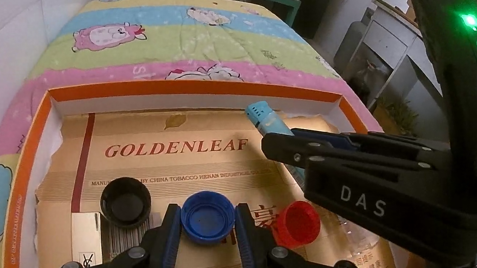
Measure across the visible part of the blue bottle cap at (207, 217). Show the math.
Actual size ≈ 3.0 cm
Opposite edges: (207, 191), (207, 244)
Size in the image = 244 - 191 = 53 px
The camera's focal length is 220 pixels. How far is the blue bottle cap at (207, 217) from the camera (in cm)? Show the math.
Distance = focal length × actual size / size in the image = 220 × 3.0 / 53 = 12.5 cm
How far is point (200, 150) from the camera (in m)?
0.170
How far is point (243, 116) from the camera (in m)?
0.202
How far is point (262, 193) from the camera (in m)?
0.154
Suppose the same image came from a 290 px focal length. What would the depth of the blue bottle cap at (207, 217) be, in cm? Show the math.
Distance = focal length × actual size / size in the image = 290 × 3.0 / 53 = 16.4 cm
